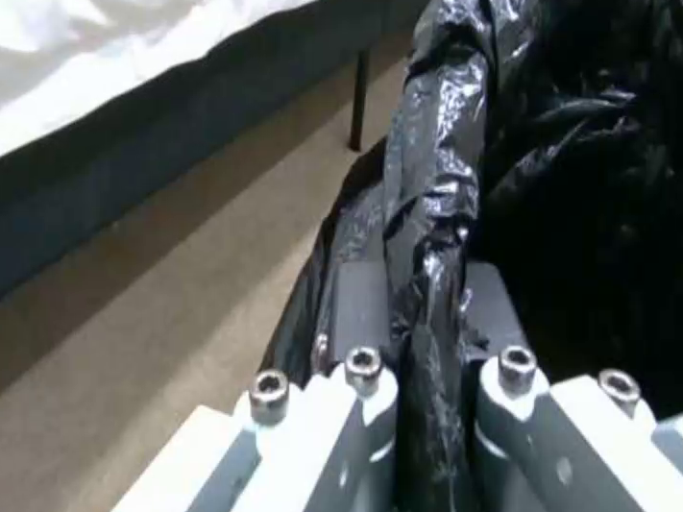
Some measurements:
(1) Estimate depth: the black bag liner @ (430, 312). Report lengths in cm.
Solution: 9.7cm
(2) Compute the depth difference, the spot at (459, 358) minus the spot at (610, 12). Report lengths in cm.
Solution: -5.8cm
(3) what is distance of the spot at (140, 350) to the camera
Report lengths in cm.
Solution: 63.5cm
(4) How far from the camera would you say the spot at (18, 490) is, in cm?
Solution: 50.4cm
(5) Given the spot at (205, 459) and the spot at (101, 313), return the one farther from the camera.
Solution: the spot at (101, 313)
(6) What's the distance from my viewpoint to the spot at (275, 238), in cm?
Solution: 81.5cm
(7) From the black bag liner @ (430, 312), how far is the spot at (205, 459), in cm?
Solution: 4.8cm
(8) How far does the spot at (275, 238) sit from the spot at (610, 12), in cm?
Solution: 69.3cm
